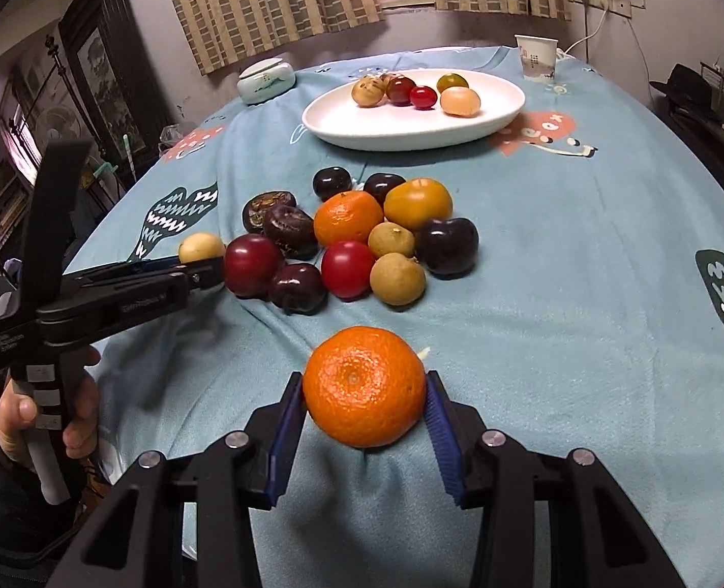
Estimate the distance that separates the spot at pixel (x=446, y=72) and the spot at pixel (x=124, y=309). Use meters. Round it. Approx. 0.46 meters
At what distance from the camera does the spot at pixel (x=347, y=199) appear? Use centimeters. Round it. Approx. 19 centimeters
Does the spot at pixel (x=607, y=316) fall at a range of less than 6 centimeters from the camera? No
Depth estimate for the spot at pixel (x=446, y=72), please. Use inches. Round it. Approx. 14 inches
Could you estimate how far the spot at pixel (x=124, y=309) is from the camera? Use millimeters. Approx. 115 millimeters
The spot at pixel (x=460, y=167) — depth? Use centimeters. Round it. Approx. 24 centimeters
